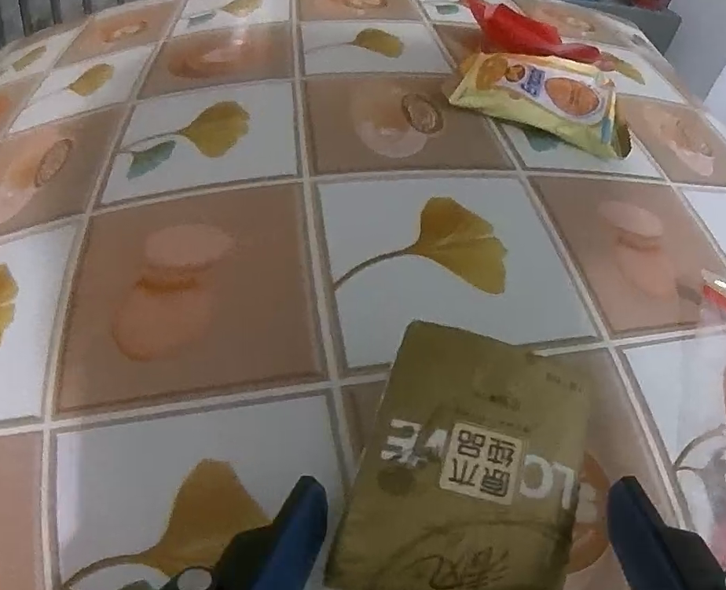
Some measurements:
Query: Is point (643, 533) farther from the camera than point (75, 445)?
Result: no
Query: How far does point (140, 62) sit from point (645, 557) (centimeters)?
Result: roughly 37.1 centimetres
Query: Okay, point (288, 557) versus point (628, 82): which one's closer to the camera?
Result: point (288, 557)
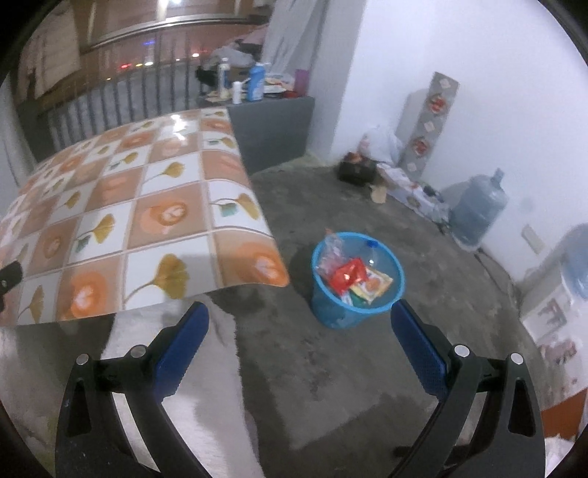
Query: Is point (111, 282) farther from the camera than point (396, 230)?
Result: no
Query: How far does point (396, 230) sit from point (149, 107) (centimeters)?
Result: roughly 240.4 centimetres
Query: Okay, point (163, 161) versus point (379, 349): which one's closer to the camera?
Result: point (163, 161)
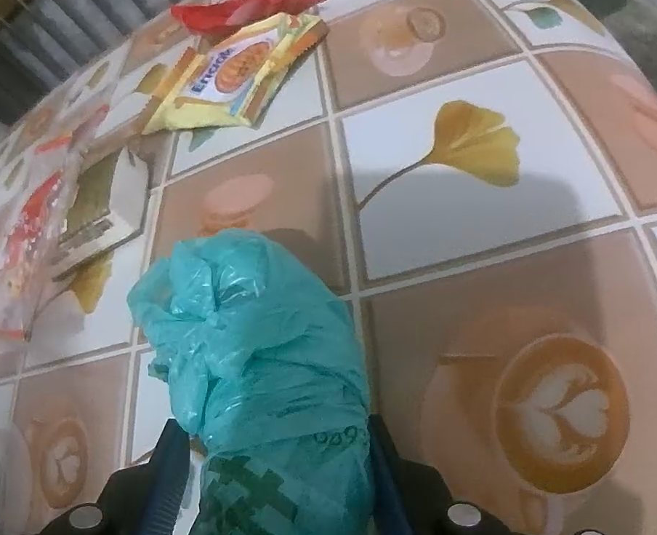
Query: Is point (99, 48) farther from the camera than point (333, 456)?
Result: yes
Query: How far does point (27, 404) sit from point (333, 456) (centimeters)?
Result: roughly 19.3 centimetres
Query: Okay, point (99, 11) versus point (30, 418): which one's closer to the camera?
Result: point (30, 418)
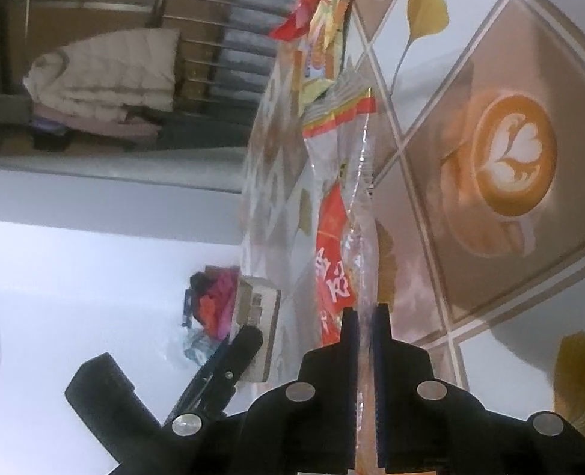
Query: Is point (433, 248) farther from the camera than point (65, 101)?
Result: no
Query: How far does point (141, 419) sit from point (99, 98) (centimeters)?
Result: roughly 204.5 centimetres
Query: Okay, point (99, 98) versus point (570, 45): which one's closer to the camera?
Result: point (570, 45)
